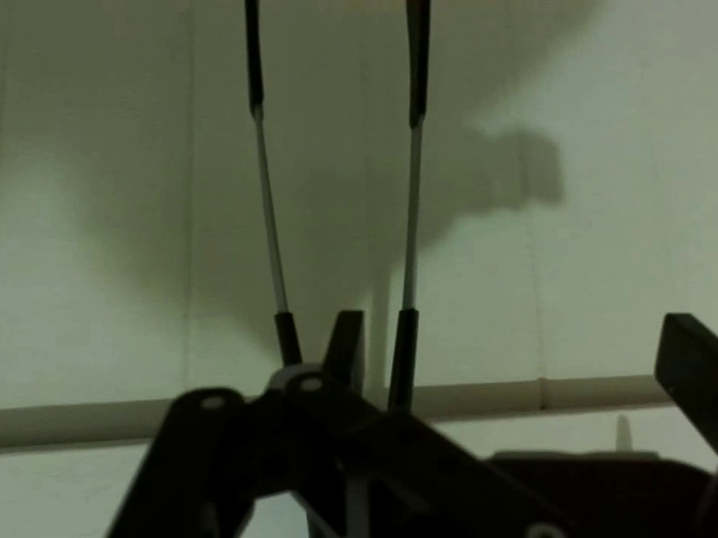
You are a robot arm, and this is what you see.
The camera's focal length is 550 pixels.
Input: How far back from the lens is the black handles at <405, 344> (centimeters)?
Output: Approximately 25 cm.
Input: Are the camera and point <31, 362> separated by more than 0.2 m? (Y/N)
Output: Y
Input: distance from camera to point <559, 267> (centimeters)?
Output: 28 cm or so.
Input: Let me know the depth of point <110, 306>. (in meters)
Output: It's about 0.26 m away.
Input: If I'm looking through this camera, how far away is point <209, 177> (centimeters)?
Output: Its depth is about 27 cm.
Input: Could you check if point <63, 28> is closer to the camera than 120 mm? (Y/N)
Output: N
